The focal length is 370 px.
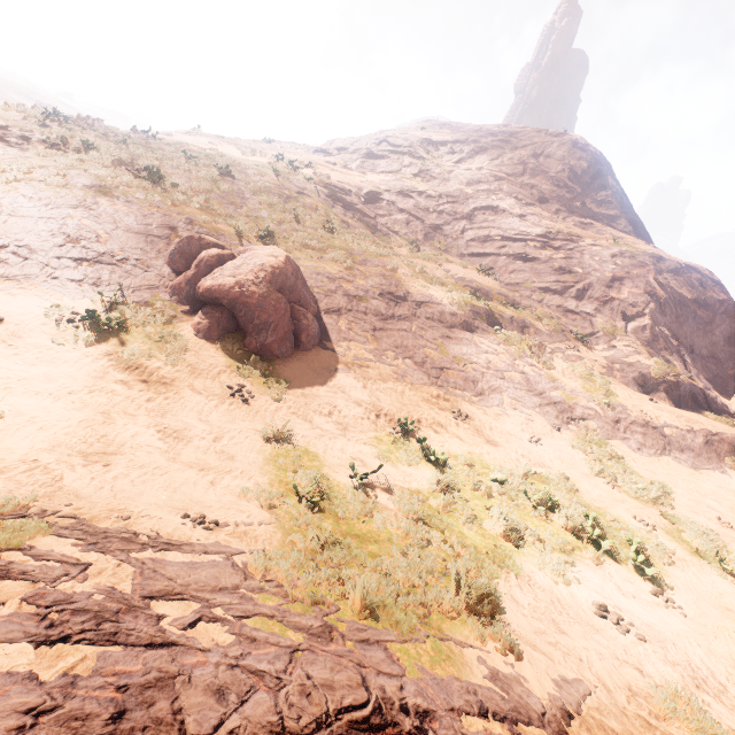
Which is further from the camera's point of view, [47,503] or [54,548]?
[47,503]

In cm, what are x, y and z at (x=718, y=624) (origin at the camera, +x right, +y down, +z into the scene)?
(643, 470, 673)

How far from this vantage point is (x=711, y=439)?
1525cm

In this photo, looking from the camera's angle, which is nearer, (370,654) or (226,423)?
(370,654)

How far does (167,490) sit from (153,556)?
200cm

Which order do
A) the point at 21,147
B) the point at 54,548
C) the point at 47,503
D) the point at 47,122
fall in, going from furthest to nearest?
the point at 47,122 > the point at 21,147 > the point at 47,503 > the point at 54,548

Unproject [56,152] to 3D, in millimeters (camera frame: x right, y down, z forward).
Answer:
(-12990, -9004, 15367)

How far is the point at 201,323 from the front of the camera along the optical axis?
1091 cm

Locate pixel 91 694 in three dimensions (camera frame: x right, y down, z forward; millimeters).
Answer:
(-1439, 1702, 1914)

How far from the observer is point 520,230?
27.0m

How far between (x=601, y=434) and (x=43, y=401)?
55.0 feet

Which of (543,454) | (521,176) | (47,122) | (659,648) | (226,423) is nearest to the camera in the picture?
(659,648)

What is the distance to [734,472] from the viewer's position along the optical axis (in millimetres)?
14594

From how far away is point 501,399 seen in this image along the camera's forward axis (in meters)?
13.7

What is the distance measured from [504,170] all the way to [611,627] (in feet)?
122

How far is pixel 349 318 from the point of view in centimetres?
1381

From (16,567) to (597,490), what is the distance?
1226 centimetres

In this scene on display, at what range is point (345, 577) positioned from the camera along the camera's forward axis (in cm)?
443

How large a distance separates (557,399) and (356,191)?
19879 mm

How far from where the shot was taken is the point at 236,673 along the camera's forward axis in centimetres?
241

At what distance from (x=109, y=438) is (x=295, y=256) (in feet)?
35.6

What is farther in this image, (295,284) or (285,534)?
(295,284)

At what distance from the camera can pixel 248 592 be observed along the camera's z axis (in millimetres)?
3619
